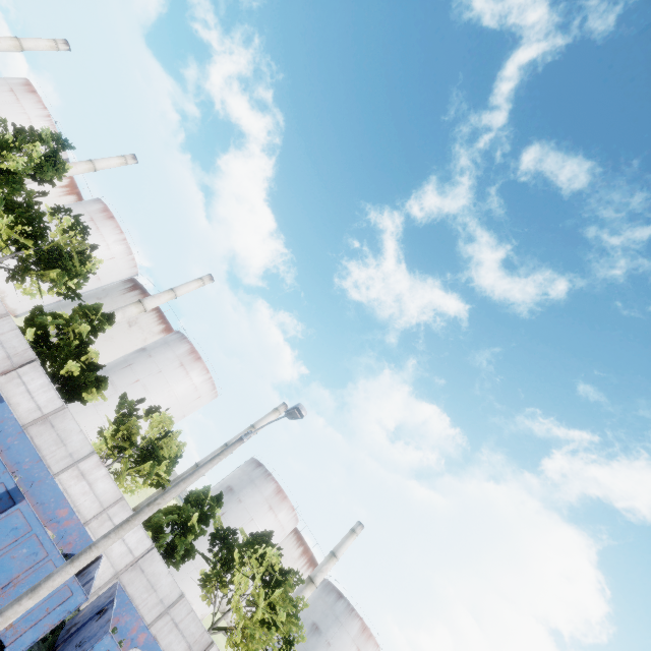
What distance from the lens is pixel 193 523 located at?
2242 cm

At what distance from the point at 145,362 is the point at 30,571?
39.9m

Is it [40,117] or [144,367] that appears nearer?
[144,367]

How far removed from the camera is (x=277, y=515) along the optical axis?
48.6 m

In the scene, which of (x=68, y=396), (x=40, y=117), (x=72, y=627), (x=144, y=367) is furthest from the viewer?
(x=40, y=117)

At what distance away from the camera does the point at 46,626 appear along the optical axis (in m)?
10.3

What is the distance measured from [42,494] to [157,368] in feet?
113

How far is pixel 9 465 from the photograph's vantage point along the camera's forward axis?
13.9 m

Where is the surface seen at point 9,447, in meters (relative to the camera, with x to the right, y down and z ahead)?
(-13.65, 5.25, 14.07)

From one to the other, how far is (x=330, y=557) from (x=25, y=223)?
56618mm

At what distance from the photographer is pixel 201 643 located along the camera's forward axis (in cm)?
1730

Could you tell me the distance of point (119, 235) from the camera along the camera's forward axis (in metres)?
49.5

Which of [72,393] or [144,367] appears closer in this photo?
[72,393]

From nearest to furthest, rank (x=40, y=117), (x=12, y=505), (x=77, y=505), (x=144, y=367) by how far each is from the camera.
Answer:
(x=12, y=505)
(x=77, y=505)
(x=144, y=367)
(x=40, y=117)

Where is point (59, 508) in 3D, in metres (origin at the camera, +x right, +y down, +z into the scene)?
(-11.67, 8.01, 14.28)

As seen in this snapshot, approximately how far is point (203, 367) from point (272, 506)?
909 inches

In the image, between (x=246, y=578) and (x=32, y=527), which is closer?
(x=32, y=527)

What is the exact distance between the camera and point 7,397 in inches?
646

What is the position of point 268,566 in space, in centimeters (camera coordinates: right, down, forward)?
(-403, 1685, 2280)

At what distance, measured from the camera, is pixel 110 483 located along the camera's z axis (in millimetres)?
17453

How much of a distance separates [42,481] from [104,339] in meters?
74.0

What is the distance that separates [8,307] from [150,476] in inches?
1640

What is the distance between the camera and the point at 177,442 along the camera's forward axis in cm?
2212
